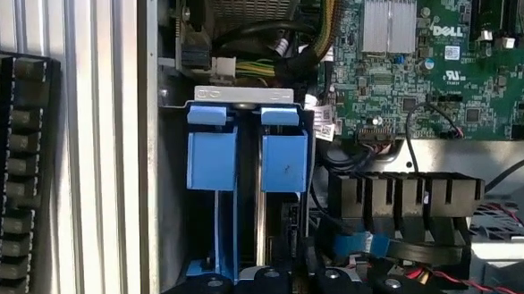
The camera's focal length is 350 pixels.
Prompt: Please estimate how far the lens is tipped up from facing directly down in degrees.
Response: 7

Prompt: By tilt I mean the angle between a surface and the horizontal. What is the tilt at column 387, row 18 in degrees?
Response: 7

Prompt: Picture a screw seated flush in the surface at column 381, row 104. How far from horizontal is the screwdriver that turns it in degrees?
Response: 88

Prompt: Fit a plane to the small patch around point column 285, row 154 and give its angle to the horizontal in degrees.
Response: 5

